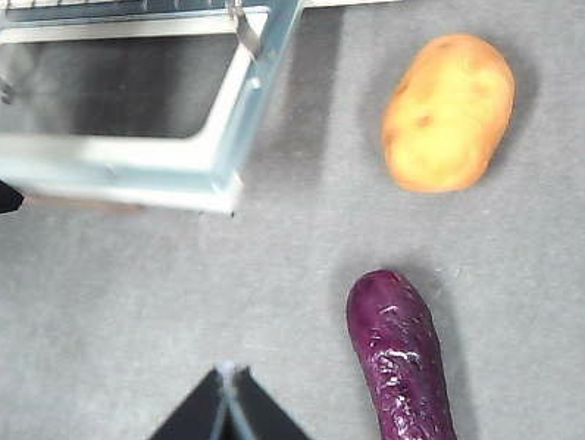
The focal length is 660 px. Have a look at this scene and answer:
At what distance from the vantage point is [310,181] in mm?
436

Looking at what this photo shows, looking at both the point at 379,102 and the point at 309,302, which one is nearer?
the point at 309,302

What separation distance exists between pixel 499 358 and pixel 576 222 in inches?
3.33

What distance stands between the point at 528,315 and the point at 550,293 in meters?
0.016

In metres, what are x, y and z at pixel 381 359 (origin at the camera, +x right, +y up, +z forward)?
(0.046, -0.072, 0.343)

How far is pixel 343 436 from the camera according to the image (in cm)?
37.9

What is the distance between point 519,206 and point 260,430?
0.320 metres

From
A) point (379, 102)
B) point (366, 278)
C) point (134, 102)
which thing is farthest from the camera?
point (134, 102)

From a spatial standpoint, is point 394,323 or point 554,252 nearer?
point 394,323

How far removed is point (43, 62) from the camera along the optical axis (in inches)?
21.66

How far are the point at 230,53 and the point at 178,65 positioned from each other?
42 mm

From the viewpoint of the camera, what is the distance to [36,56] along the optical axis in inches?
21.84

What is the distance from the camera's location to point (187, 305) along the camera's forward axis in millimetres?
438

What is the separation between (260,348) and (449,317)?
0.115 meters

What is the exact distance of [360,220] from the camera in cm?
41.7

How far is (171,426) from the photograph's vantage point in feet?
0.326

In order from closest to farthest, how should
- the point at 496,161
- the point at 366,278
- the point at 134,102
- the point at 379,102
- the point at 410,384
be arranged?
the point at 410,384 < the point at 366,278 < the point at 496,161 < the point at 379,102 < the point at 134,102

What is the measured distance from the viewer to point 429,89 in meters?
0.369

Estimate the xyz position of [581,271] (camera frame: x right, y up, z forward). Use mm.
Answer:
(152, -28, 367)

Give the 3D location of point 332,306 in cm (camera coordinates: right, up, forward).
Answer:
(2.5, -5.3, 40.5)

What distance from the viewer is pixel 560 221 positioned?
0.378 metres

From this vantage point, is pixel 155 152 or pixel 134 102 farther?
pixel 134 102

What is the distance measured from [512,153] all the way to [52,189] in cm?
30.8
